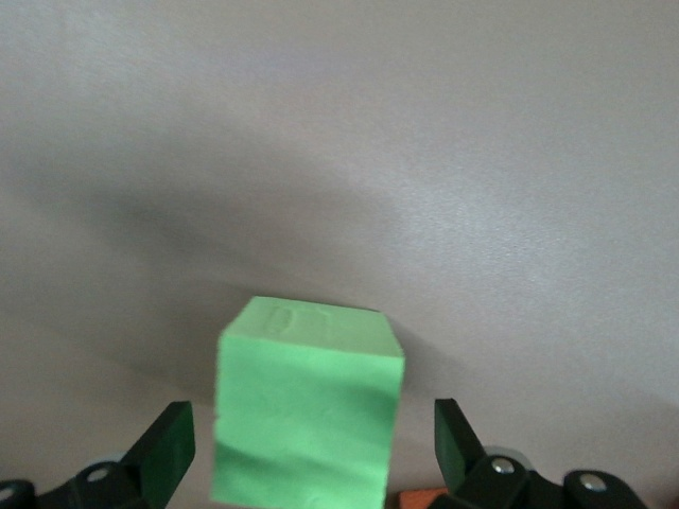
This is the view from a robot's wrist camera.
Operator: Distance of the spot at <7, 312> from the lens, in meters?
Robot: ~0.184 m
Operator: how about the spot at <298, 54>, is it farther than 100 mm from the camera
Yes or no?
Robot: Yes
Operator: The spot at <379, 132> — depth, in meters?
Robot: ~0.178 m
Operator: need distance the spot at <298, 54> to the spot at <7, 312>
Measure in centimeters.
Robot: ~17.4 cm
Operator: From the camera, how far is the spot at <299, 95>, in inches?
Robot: ~6.9 in
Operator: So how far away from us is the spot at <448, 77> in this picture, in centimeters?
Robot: ~17.5 cm
